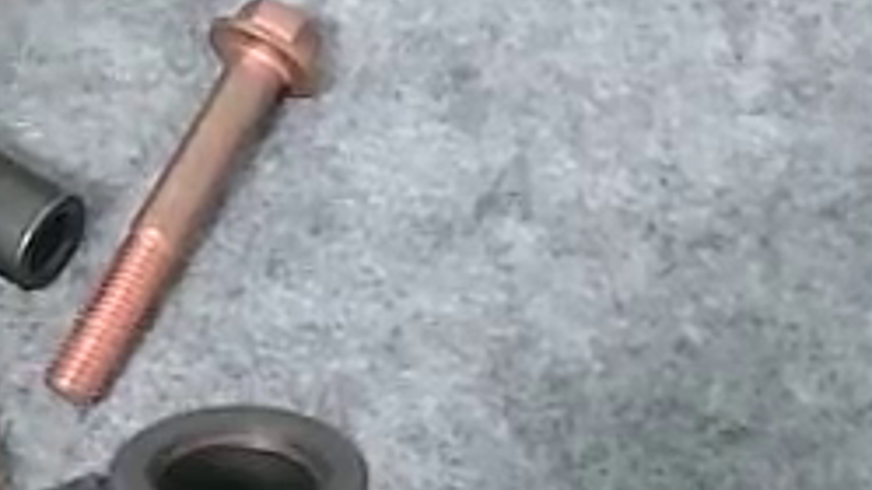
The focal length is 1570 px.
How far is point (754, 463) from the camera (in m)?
0.246
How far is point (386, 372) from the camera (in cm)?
25.6
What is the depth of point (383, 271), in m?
0.264
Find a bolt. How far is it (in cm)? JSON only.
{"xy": [271, 47], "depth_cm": 26.6}
